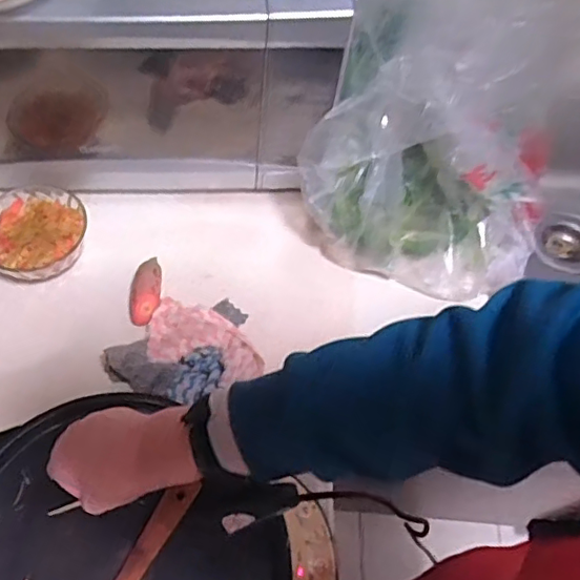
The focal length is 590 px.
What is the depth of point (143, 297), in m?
0.649
